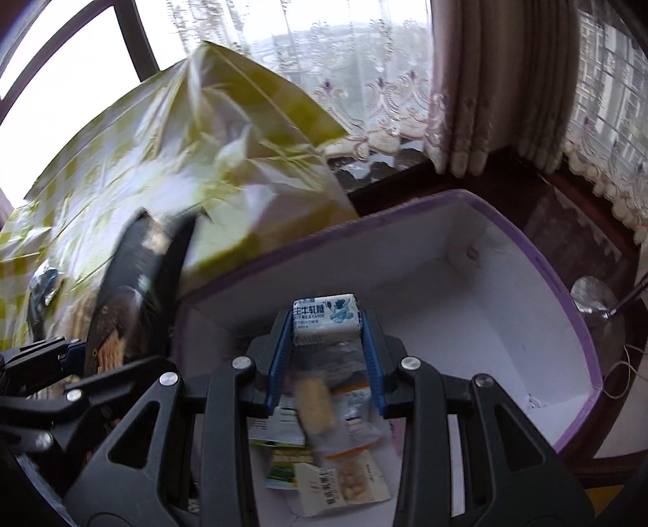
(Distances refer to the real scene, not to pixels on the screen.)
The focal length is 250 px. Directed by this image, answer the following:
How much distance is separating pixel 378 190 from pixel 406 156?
0.228 m

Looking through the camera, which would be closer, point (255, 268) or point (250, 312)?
point (255, 268)

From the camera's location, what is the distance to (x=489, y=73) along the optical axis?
0.576m

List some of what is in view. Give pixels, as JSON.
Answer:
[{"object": "cracker packet", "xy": [130, 284]}, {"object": "dark wooden ledge", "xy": [567, 203]}]

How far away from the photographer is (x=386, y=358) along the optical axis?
3.26 inches

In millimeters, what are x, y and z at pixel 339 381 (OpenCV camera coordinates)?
(11, 124, 218)

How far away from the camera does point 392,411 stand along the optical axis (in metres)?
0.065

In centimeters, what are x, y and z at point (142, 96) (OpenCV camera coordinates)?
(-46.8, -39.5, 40.5)

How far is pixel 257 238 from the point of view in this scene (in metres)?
0.194

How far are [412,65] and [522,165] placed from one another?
2.904ft

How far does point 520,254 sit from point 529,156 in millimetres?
1352

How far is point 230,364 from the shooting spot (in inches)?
3.00

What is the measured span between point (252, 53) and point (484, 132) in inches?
35.06

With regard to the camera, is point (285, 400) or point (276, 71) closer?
point (285, 400)

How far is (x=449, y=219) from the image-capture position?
24.2 cm

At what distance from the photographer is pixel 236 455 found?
0.138ft

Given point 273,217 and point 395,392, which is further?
point 273,217

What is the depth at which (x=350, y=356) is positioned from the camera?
0.222 m
